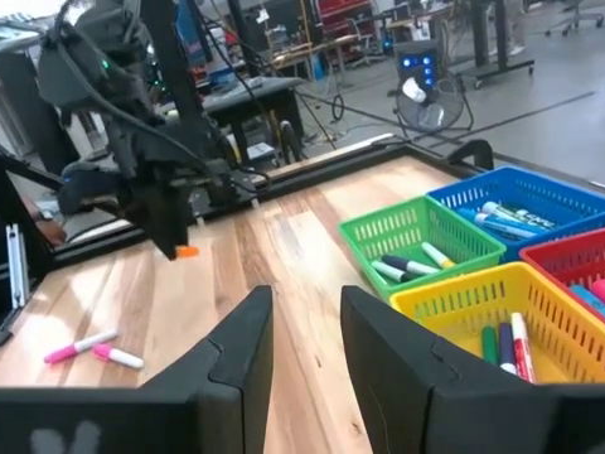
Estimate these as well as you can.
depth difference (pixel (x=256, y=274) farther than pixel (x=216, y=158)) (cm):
8.9
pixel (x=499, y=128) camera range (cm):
320.6
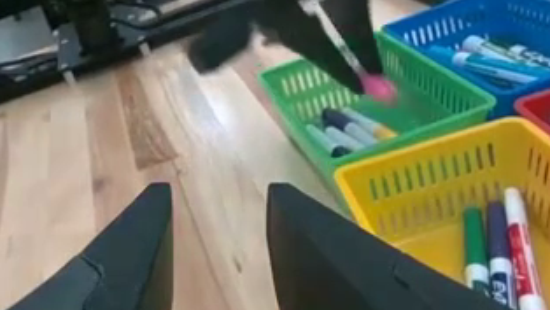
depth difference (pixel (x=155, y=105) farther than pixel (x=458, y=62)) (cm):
13.5
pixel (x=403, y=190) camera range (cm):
35.8
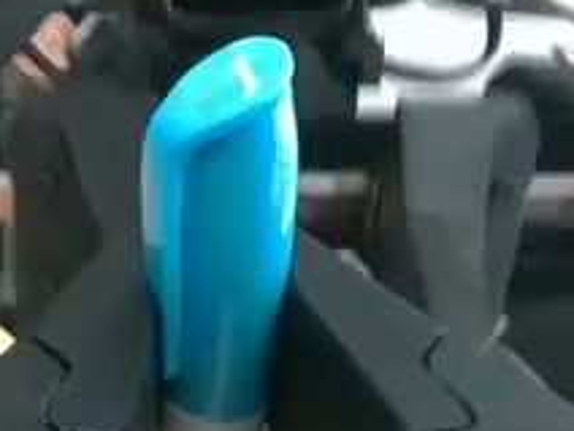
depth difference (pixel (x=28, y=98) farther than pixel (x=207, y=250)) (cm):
8.6
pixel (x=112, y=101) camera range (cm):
17.3
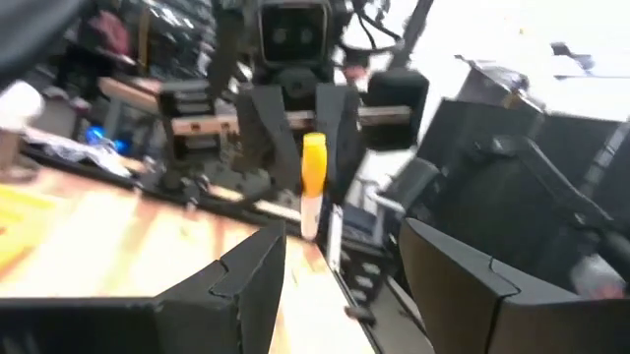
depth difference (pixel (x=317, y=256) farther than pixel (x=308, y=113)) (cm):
51.9
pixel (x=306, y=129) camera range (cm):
20.2
